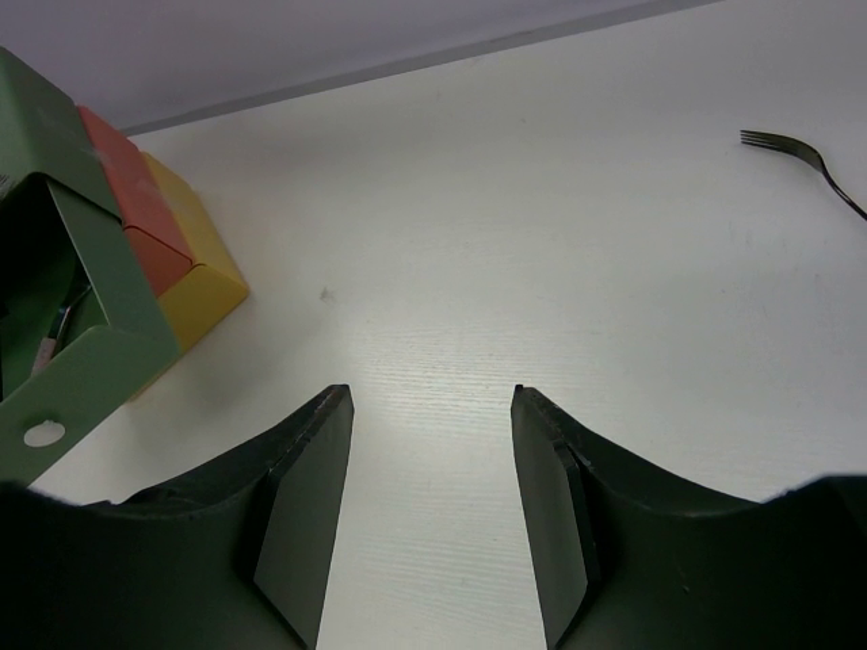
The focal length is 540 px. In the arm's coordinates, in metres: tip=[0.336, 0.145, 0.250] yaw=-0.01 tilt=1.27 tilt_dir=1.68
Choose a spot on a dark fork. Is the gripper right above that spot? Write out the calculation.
Dark fork: at (768, 141)
Spot straight below the gripper: (572, 484)
Offset right in the image ≈ 0.168 m
Offset up in the image ≈ 0.234 m
Image right, in the arm's axes = (cos(yaw), sin(yaw)) = (cos(-0.01), sin(-0.01)) = (1.000, -0.010)
Image up, in the arm's axes = (-sin(yaw), cos(yaw)) = (0.010, 1.000)
Move = offset right × image right + offset up × image up = 0.168 × (1.000, -0.010) + 0.234 × (0.010, 1.000) = (0.170, 0.232) m
New position = tip + move = (0.336, 0.145) + (0.170, 0.232) = (0.506, 0.377) m
Length of the move = √(0.170² + 0.232²) = 0.288 m
Lined up (within 0.02 m)? 0.288 ≥ 0.02, so no
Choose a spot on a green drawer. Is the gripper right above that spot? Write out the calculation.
Green drawer: at (118, 341)
Spot straight below the gripper: (572, 484)
Offset right in the image ≈ -0.235 m
Offset up in the image ≈ 0.076 m
Image right, in the arm's axes = (cos(yaw), sin(yaw)) = (cos(-0.01), sin(-0.01)) = (1.000, -0.010)
Image up, in the arm's axes = (-sin(yaw), cos(yaw)) = (0.010, 1.000)
Move = offset right × image right + offset up × image up = -0.235 × (1.000, -0.010) + 0.076 × (0.010, 1.000) = (-0.234, 0.078) m
New position = tip + move = (0.336, 0.145) + (-0.234, 0.078) = (0.102, 0.223) m
Length of the move = √((-0.234)² + 0.078²) = 0.247 m
Lined up (within 0.02 m)? 0.247 ≥ 0.02, so no
